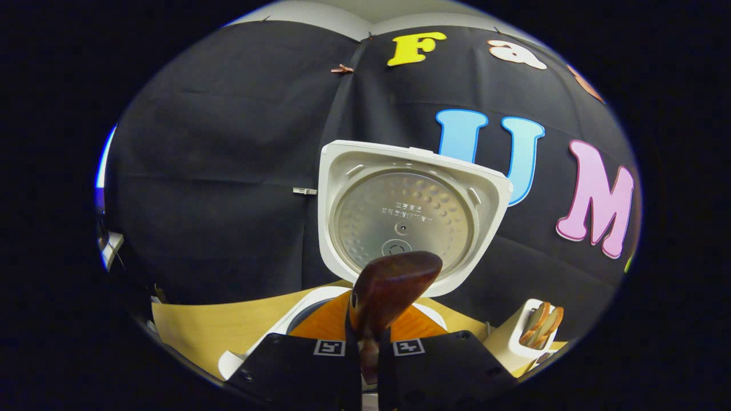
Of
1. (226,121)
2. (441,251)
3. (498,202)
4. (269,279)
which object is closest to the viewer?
(498,202)

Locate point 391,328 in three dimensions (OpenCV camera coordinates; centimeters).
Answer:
(1.3, 7.4, 8.0)

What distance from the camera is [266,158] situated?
2.588 ft

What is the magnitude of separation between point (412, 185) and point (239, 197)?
2.859 feet

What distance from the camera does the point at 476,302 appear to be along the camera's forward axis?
0.483m

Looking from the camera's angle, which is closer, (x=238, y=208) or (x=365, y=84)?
(x=365, y=84)

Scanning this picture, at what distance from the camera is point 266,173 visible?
0.818m

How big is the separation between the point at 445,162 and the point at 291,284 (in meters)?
1.140

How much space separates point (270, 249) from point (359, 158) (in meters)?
0.976

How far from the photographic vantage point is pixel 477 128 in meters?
0.414

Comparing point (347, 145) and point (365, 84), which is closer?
point (347, 145)

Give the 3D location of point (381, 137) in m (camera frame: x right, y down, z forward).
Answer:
(0.050, -0.275, 0.575)

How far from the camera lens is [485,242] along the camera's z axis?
0.195 metres

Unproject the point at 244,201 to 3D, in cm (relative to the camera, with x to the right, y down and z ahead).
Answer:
(-62.1, -4.6, 78.2)

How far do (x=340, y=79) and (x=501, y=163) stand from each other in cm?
79.5

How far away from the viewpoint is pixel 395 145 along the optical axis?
56.0 cm

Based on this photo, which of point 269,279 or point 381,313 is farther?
point 269,279

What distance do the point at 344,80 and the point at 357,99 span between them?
0.177 m

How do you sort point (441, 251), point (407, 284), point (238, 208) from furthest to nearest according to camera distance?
1. point (238, 208)
2. point (441, 251)
3. point (407, 284)

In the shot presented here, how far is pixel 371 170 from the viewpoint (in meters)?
0.229

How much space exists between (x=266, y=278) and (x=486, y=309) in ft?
3.802

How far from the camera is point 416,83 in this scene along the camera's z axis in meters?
0.456

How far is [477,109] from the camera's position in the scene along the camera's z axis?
38.7 cm
